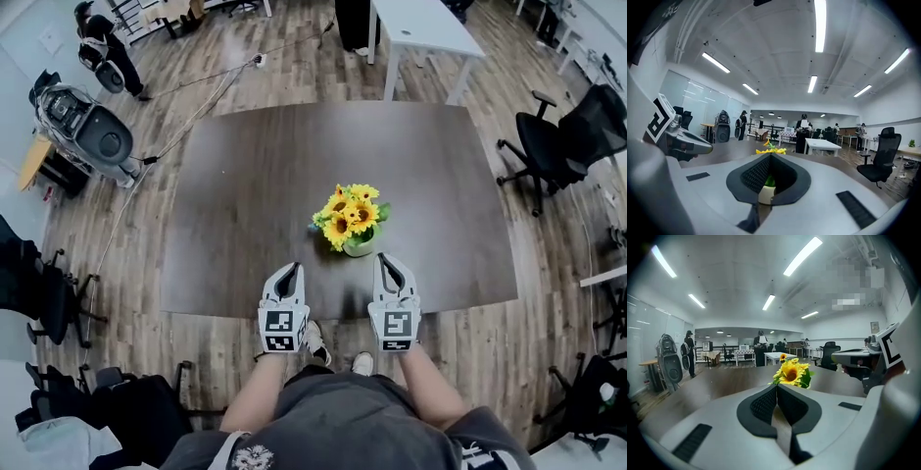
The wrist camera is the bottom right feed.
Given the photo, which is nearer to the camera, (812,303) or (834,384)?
(834,384)

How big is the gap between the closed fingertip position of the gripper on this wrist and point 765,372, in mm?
506

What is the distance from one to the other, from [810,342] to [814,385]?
512.2cm

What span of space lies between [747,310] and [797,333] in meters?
4.081

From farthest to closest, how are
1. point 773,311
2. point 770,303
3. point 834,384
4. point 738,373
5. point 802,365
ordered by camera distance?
point 773,311
point 770,303
point 738,373
point 834,384
point 802,365

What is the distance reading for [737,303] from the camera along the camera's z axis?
301.8 centimetres

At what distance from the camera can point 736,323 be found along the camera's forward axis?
346.8 centimetres

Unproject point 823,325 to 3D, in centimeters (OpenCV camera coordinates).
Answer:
(323.9, -169.8, 390.4)

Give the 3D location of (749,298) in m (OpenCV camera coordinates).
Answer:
(-1.204, -2.615, 2.783)

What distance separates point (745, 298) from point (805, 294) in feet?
9.313

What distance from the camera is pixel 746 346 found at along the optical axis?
3219 millimetres

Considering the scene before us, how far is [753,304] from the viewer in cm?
334.2

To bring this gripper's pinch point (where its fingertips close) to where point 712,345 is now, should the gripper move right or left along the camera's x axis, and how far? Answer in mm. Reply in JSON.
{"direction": "left", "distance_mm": 2943}

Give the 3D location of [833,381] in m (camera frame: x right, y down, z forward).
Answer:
(0.397, 0.201, 0.364)

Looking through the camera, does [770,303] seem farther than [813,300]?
Yes

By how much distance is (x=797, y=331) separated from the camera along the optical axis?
5.077m

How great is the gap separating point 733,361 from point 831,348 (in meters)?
4.486

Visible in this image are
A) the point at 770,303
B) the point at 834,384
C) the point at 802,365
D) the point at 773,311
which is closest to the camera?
the point at 802,365

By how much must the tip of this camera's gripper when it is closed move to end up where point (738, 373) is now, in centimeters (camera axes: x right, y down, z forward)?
(-32.2, 13.6, 43.7)

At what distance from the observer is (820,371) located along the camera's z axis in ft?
1.826

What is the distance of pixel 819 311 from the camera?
355.8 cm

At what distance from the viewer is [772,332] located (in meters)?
5.445

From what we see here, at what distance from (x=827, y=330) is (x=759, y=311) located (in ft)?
14.599

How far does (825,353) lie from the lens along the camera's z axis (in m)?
1.559

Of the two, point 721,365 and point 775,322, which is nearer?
point 721,365

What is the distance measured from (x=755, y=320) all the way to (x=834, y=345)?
13.062 ft

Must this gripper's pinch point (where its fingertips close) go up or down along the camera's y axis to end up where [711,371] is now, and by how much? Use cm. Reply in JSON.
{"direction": "down", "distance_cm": 14.0}
